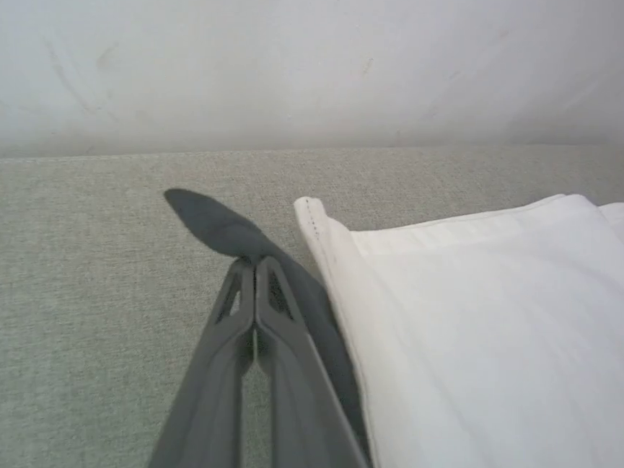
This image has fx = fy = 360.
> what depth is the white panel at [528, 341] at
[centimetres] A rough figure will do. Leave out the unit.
23
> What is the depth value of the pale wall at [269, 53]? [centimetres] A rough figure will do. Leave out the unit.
27
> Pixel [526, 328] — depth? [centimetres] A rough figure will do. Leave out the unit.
23
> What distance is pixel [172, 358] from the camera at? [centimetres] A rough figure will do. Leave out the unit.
17
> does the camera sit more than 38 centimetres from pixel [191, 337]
No
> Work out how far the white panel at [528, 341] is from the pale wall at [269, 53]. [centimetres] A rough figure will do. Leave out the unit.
27
